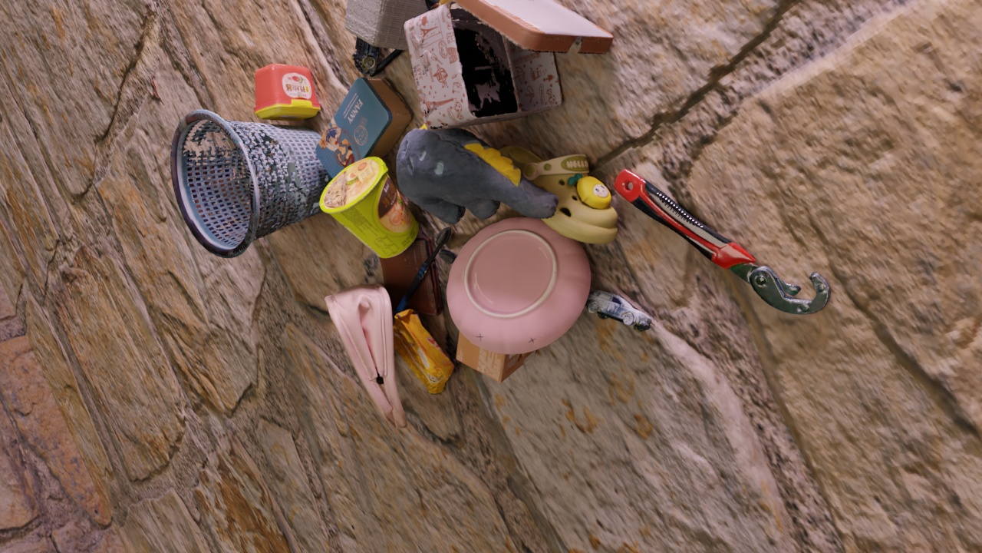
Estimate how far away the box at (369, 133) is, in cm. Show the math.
Edges: (388, 83), (331, 178)
Actual size across the line of sight ~ 16.8 cm
Apparent size = sqrt((388 - 331)**2 + (178 - 83)**2) = 111 px
Focal length ~ 700 px
Depth = focal length * actual size / apparent size = 700 * 16.8 / 111 = 105.9 cm
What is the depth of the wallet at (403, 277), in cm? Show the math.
Edges: (421, 233), (421, 314)
Actual size across the line of sight ~ 12.6 cm
Apparent size = 314 - 233 = 81 px
Depth = focal length * actual size / apparent size = 700 * 12.6 / 81 = 108.9 cm
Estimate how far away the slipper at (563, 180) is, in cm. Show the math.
Edges: (500, 149), (613, 240)
Actual size across the line of sight ~ 17.7 cm
Apparent size = sqrt((613 - 500)**2 + (240 - 149)**2) = 145 px
Depth = focal length * actual size / apparent size = 700 * 17.7 / 145 = 85.4 cm
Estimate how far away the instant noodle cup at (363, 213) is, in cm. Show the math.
Edges: (338, 173), (416, 238)
Actual size across the line of sight ~ 15.0 cm
Apparent size = sqrt((416 - 338)**2 + (238 - 173)**2) = 102 px
Depth = focal length * actual size / apparent size = 700 * 15.0 / 102 = 102.9 cm
